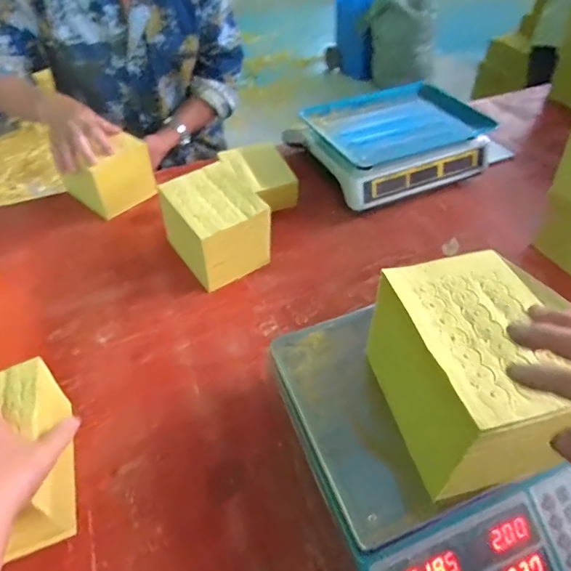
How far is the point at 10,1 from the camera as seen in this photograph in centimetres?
78.0

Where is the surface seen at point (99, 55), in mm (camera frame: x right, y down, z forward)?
(-379, -469, 868)

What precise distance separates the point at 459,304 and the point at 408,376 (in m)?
0.08

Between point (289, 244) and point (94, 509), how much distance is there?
467 mm

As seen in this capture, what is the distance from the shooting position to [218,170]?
696 millimetres

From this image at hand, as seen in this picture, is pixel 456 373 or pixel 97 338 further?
pixel 97 338

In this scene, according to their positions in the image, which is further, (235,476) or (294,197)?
(294,197)

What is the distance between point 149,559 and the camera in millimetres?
430

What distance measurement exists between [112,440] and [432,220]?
24.72 inches

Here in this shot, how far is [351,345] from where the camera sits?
475 millimetres

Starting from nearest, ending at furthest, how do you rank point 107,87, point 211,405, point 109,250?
point 211,405 < point 109,250 < point 107,87

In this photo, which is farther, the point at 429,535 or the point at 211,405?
the point at 211,405

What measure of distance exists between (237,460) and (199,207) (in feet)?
1.18

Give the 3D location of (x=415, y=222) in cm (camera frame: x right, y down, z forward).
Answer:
(23.7, -11.4, 77.4)

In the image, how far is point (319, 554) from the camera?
42.8cm

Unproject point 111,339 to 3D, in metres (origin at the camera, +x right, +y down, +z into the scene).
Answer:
(-0.251, 0.078, 0.613)

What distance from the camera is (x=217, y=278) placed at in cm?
65.5

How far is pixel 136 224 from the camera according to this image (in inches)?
31.04

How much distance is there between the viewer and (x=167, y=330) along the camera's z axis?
619 mm

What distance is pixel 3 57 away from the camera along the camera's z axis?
83.0cm

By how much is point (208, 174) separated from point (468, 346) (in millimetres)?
499

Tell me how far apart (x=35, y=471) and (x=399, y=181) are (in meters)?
0.68

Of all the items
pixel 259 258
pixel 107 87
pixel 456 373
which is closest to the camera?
pixel 456 373
